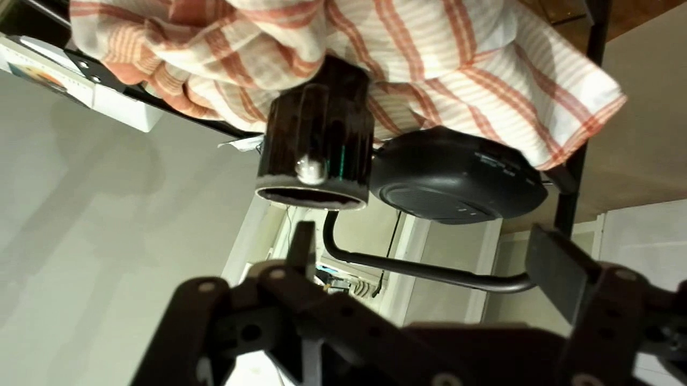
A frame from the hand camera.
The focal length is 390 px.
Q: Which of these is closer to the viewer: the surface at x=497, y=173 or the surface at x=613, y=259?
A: The surface at x=497, y=173
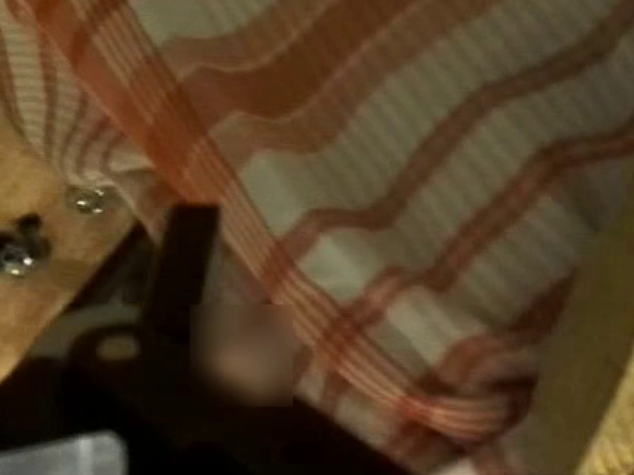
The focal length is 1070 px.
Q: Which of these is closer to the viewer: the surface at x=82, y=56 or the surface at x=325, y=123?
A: The surface at x=325, y=123
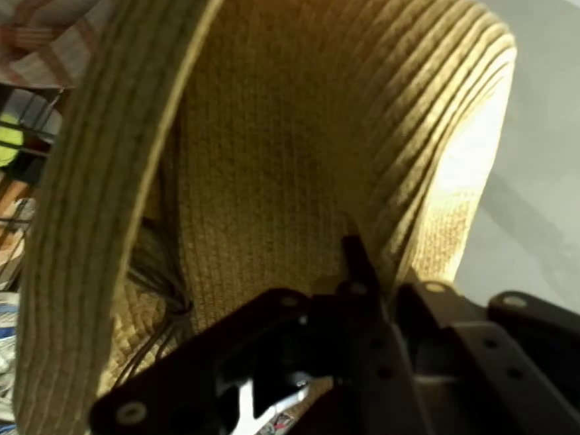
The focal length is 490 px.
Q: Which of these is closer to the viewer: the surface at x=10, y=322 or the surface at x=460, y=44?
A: The surface at x=460, y=44
